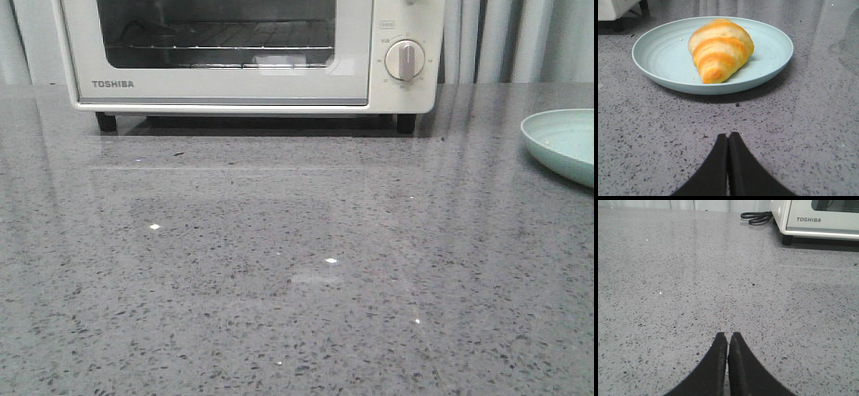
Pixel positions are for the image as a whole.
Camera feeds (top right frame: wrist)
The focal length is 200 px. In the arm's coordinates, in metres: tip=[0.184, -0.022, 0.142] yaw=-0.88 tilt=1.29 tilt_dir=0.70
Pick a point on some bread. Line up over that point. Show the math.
Bread: at (720, 48)
Where the gripper would land: (733, 183)
Error right in the picture: about -0.007 m
Error up in the picture: about 0.139 m
Picture right, in the arm's axes = (cos(yaw), sin(yaw)) = (cos(-0.88), sin(-0.88)) = (0.637, -0.771)
Picture up, in the arm's axes = (-sin(yaw), cos(yaw)) = (0.771, 0.637)
Move = error right * picture right + error up * picture up = -0.007 * (0.637, -0.771) + 0.139 * (0.771, 0.637) = (0.103, 0.094) m
Target = tip + move = (0.184, -0.022) + (0.103, 0.094) = (0.287, 0.072) m
Distance to move = sqrt(0.103^2 + 0.094^2) = 0.139 m
Lined up before the move (within 0.02 m)? 0.139 >= 0.02, so no
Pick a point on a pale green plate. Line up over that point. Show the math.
Pale green plate: at (659, 57)
Where the gripper would land: (733, 183)
Error right in the picture: about -0.095 m
Error up in the picture: about 0.180 m
Picture right, in the arm's axes = (cos(yaw), sin(yaw)) = (cos(-0.88), sin(-0.88)) = (0.637, -0.771)
Picture up, in the arm's axes = (-sin(yaw), cos(yaw)) = (0.771, 0.637)
Move = error right * picture right + error up * picture up = -0.095 * (0.637, -0.771) + 0.180 * (0.771, 0.637) = (0.078, 0.188) m
Target = tip + move = (0.184, -0.022) + (0.078, 0.188) = (0.262, 0.166) m
Distance to move = sqrt(0.078^2 + 0.188^2) = 0.204 m
Lined up before the move (within 0.02 m)? 0.204 >= 0.02, so no
